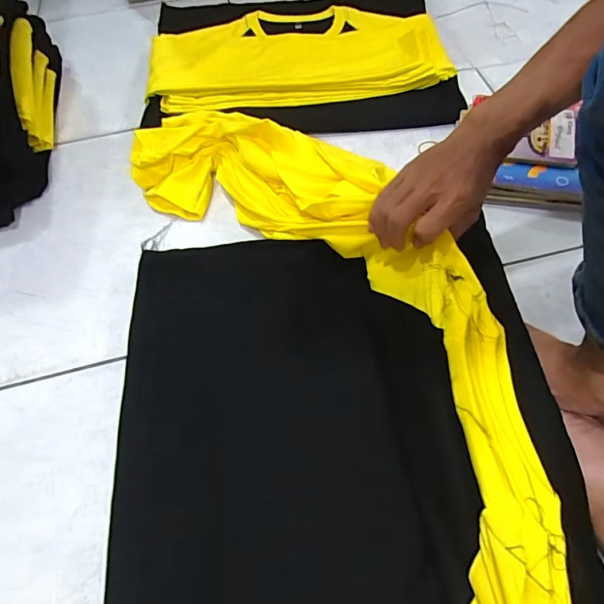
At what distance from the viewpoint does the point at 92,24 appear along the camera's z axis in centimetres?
90.8

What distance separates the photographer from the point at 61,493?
0.463 metres

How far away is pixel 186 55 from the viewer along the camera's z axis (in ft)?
2.473

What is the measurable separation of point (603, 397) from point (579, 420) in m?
0.045

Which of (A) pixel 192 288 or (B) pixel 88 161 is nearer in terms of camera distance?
(A) pixel 192 288

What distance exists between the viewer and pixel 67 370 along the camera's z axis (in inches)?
20.54

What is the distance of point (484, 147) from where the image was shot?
1.261 ft

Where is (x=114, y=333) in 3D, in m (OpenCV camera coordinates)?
(-0.220, 0.034, 0.536)

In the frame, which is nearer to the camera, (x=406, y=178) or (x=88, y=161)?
(x=406, y=178)

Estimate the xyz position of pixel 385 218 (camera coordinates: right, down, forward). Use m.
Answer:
(0.080, -0.081, 0.402)

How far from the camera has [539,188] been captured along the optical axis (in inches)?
21.78

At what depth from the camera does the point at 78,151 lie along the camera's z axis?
0.707 metres

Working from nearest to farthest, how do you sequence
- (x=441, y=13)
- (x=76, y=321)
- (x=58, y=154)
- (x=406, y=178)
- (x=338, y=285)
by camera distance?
1. (x=406, y=178)
2. (x=338, y=285)
3. (x=76, y=321)
4. (x=58, y=154)
5. (x=441, y=13)

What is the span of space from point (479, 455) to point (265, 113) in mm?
606

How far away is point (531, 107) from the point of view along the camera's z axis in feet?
1.239

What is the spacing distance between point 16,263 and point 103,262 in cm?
11.9

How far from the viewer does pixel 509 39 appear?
2.524ft

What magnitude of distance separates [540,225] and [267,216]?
1.191 feet

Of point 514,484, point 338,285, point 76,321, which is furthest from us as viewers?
point 76,321

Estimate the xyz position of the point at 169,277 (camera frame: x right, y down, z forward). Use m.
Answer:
(-0.155, -0.032, 0.522)

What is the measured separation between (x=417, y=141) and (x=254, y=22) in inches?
16.70

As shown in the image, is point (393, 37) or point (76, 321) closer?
point (76, 321)

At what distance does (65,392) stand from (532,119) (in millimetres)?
562
